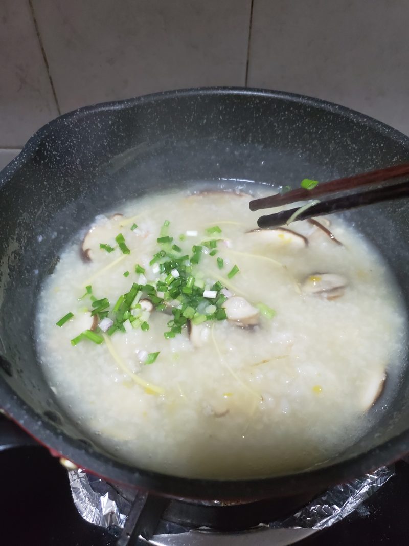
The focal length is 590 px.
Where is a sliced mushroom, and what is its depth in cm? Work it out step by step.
Pixel: (279, 237)
Opposite edges: (247, 233), (308, 242)
Span in the image = √((308 - 247)² + (242 - 233)²) = 62 px
True span ≈ 4.8 cm
Distance from the camera = focal length · true span / span in the image = 590 · 4.8 / 62 = 45.7 cm
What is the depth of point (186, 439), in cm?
36.5
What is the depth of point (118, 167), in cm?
47.9
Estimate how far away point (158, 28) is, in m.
0.45
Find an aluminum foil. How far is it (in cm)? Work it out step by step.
Pixel: (308, 517)
Opposite edges: (74, 502), (393, 473)
Span in the image = √((393 - 74)² + (502 - 473)²) = 320 px
True span ≈ 20.2 cm
Distance from the camera = focal length · true span / span in the image = 590 · 20.2 / 320 = 37.2 cm
